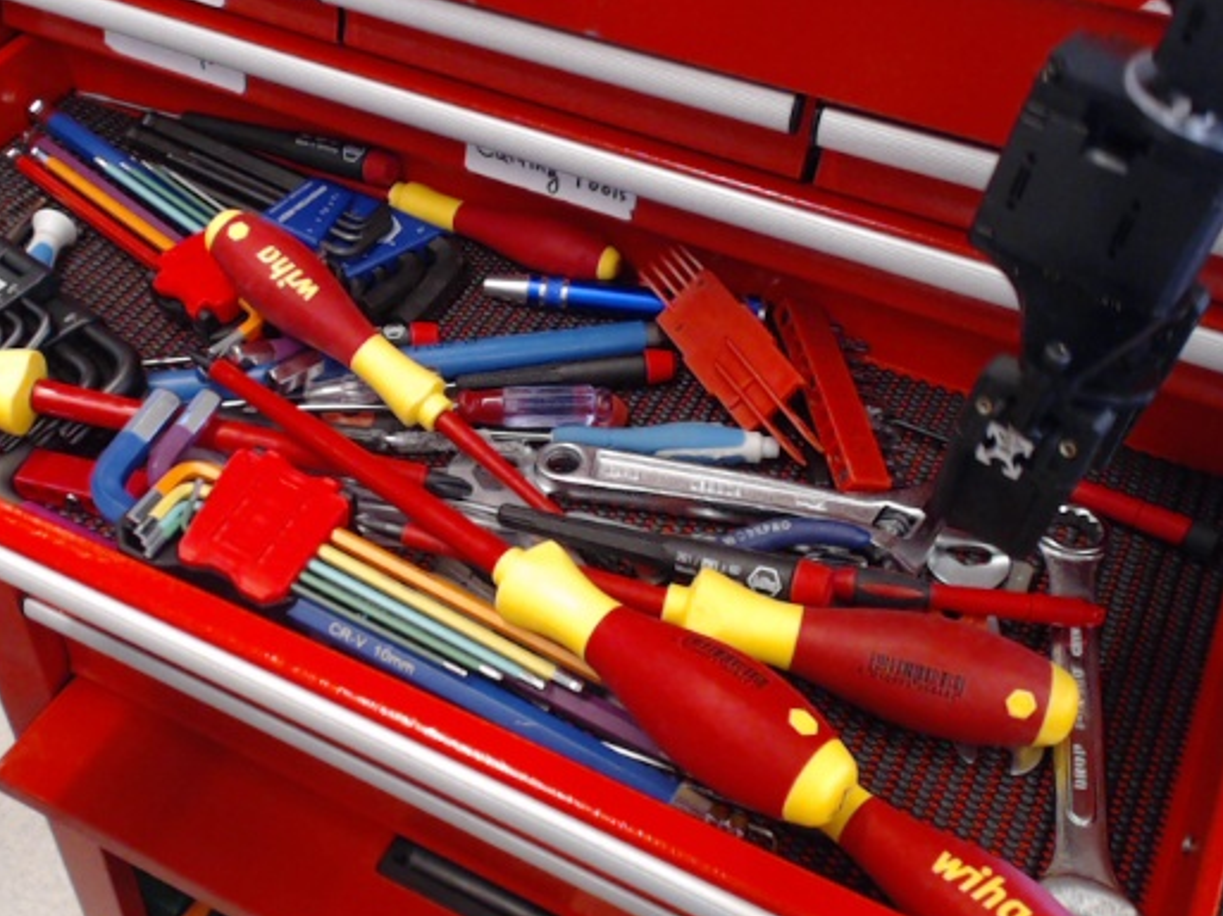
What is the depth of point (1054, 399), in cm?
31.0
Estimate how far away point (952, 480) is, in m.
0.342
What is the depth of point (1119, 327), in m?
0.311
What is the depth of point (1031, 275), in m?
0.322
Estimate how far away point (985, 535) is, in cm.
34.9
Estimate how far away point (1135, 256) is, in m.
0.311
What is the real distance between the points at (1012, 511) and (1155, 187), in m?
0.081
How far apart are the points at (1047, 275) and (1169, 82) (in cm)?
4.8
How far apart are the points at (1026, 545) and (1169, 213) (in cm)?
8.2
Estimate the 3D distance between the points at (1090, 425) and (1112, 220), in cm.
4.4
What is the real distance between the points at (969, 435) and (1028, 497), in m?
0.023
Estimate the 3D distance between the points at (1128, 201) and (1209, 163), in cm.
1.8
